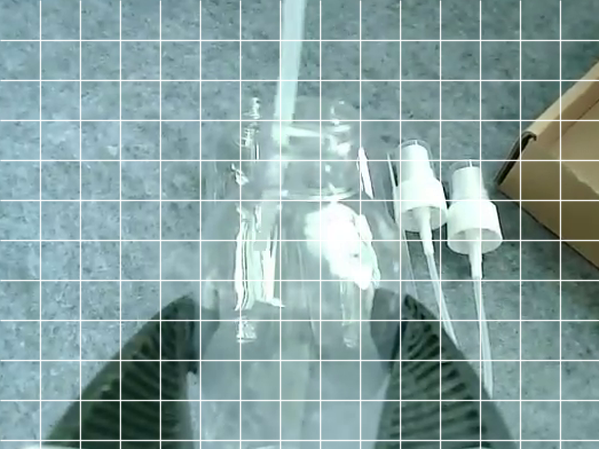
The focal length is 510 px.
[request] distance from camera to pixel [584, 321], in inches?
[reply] 8.7in
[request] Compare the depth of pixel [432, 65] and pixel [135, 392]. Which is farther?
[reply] pixel [432, 65]
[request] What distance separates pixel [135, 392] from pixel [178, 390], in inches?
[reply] 0.3in
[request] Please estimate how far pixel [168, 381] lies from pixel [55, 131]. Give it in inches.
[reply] 8.4in
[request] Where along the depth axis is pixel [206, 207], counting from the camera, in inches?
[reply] 9.7in
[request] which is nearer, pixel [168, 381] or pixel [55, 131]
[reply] pixel [168, 381]
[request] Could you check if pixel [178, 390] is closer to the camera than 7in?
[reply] yes
